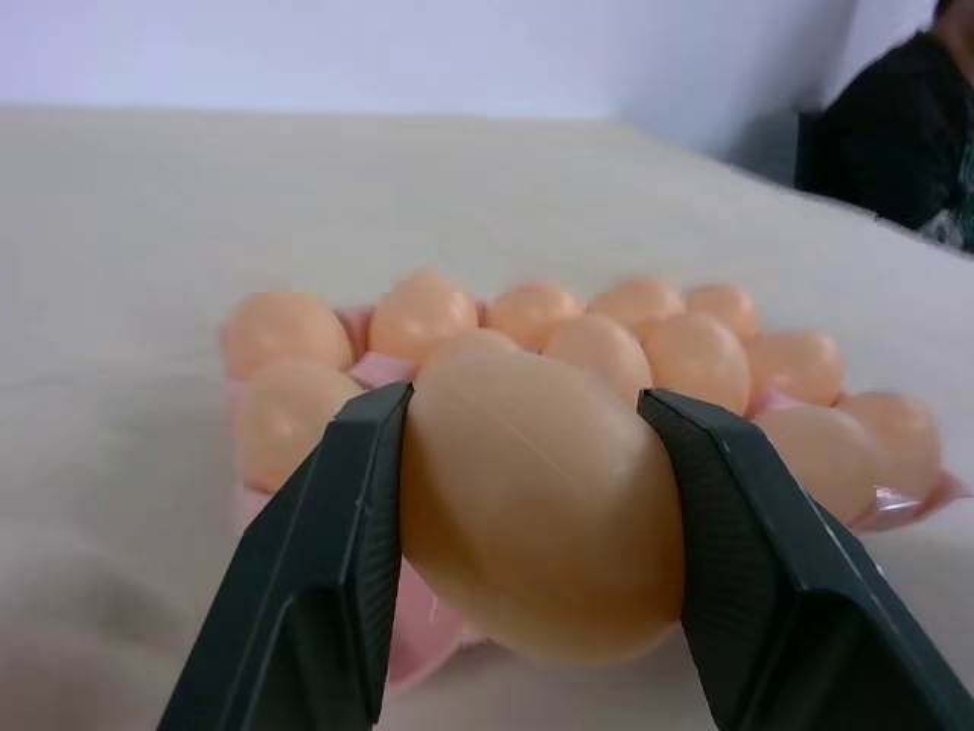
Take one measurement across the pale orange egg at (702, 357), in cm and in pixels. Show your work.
Real span ≈ 3.6 cm
Edge pixels: (648, 339), (749, 374)
Apparent span = √((749 − 648)² + (374 − 339)²) = 107 px
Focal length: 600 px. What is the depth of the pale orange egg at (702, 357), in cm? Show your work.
Distance = focal length × real span / apparent span = 600 × 3.6 / 107 = 20.2 cm
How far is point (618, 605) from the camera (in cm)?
7.7
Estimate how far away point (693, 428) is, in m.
0.080
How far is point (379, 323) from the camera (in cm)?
21.3
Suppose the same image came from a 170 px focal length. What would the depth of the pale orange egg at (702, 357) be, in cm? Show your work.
Distance = focal length × real span / apparent span = 170 × 3.6 / 107 = 5.7 cm
